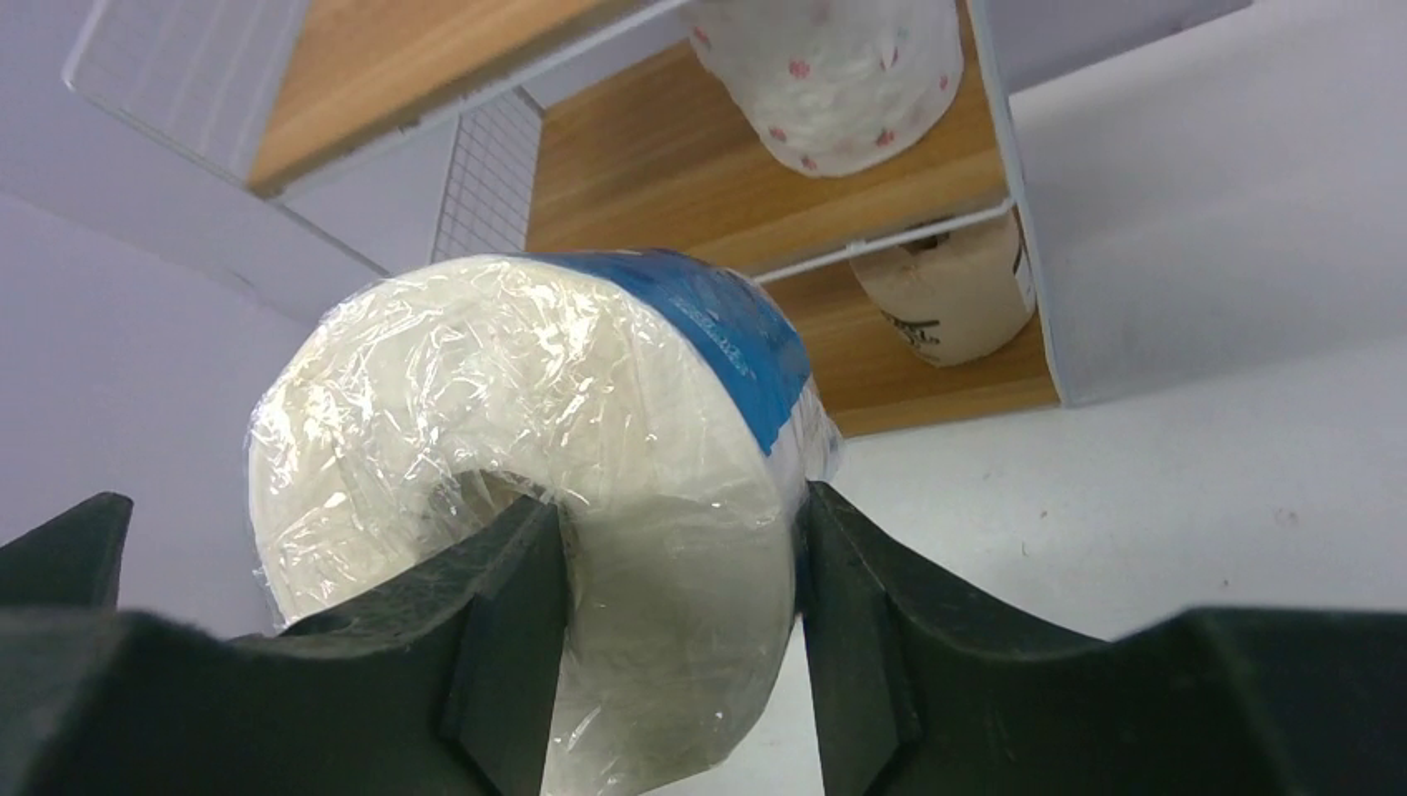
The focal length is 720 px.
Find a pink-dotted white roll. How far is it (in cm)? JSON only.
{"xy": [837, 70], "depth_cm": 29.7}
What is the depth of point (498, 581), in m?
0.09
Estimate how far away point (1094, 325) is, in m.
0.52
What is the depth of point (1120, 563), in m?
0.46
